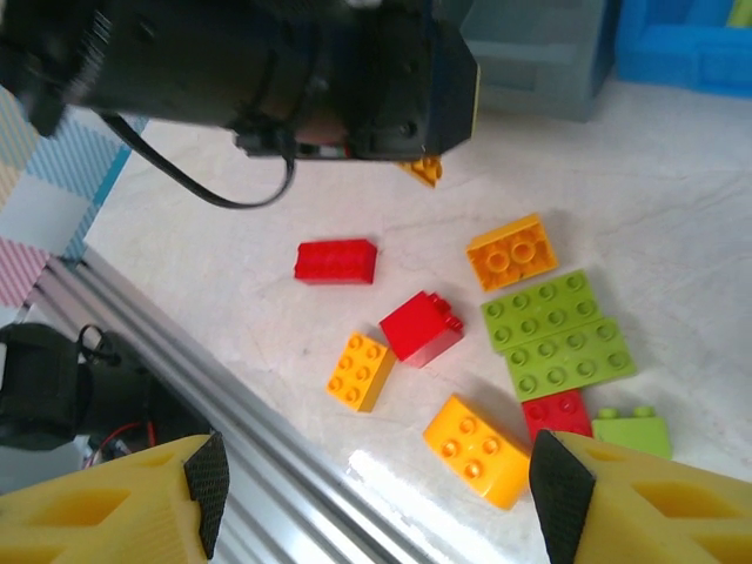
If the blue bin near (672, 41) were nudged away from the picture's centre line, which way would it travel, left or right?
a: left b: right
b
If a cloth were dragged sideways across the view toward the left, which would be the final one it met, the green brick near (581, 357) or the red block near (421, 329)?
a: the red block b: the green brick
a
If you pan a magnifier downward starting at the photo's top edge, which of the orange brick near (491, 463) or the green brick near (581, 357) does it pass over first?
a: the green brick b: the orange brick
a
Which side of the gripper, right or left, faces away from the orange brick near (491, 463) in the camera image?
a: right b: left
b
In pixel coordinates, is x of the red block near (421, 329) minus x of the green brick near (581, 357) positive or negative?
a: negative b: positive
a
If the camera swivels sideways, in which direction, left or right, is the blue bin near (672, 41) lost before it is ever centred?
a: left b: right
a
